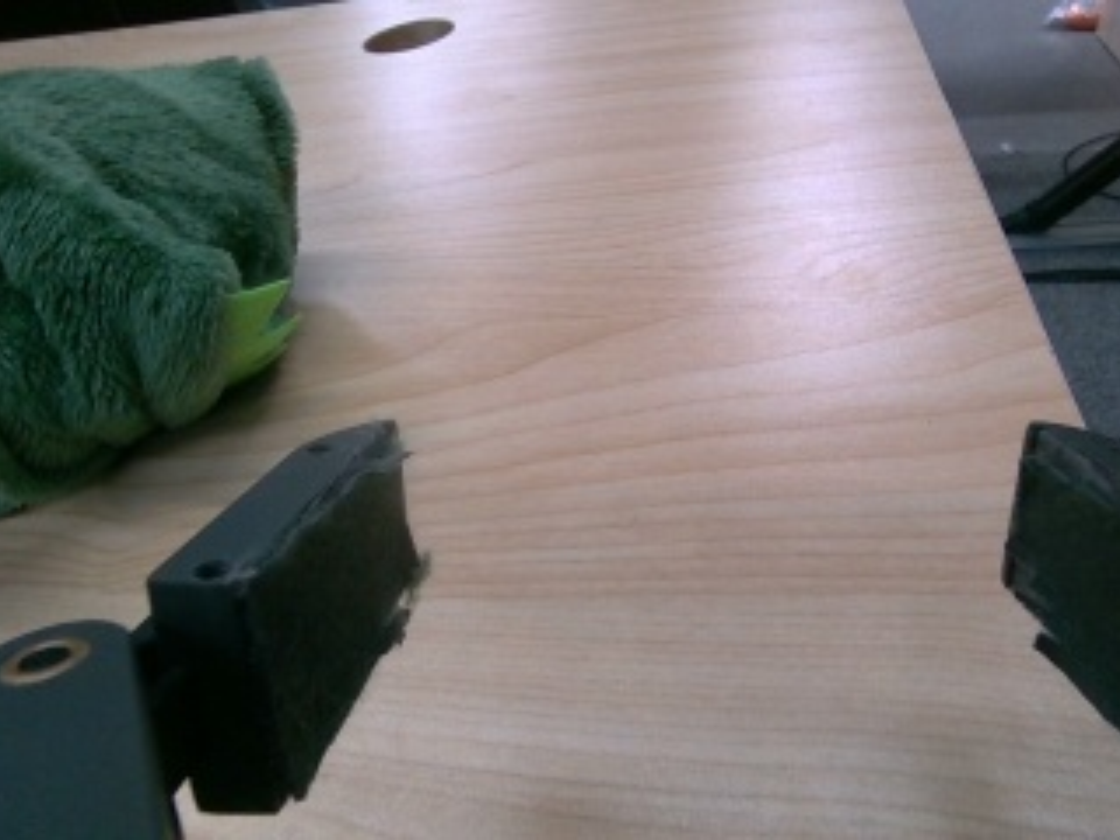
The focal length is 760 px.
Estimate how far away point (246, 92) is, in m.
0.203
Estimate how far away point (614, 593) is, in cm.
14.2
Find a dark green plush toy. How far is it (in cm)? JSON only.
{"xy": [103, 180], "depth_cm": 16.6}
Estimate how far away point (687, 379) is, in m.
0.180
